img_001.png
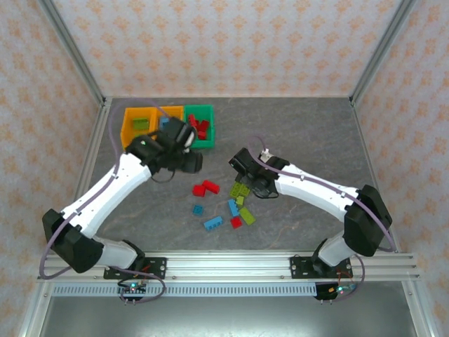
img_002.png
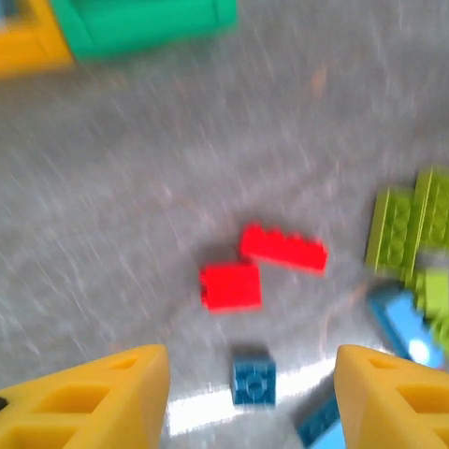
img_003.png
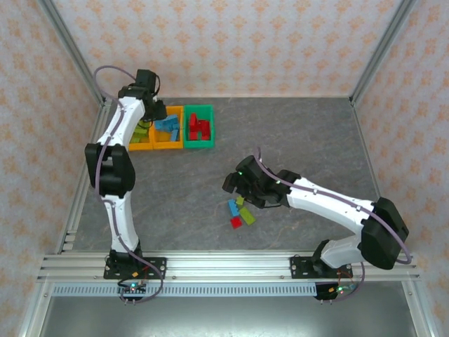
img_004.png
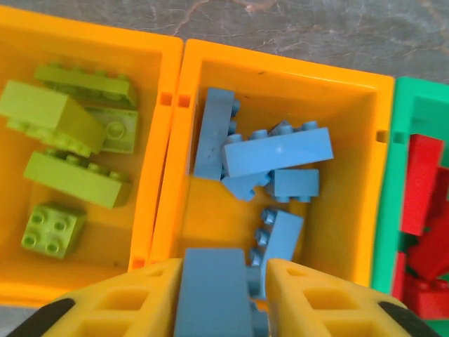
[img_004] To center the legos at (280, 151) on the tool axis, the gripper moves 3cm to the right and 1cm up.
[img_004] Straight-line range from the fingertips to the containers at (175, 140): 8cm.
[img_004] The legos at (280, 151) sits 16cm from the camera.
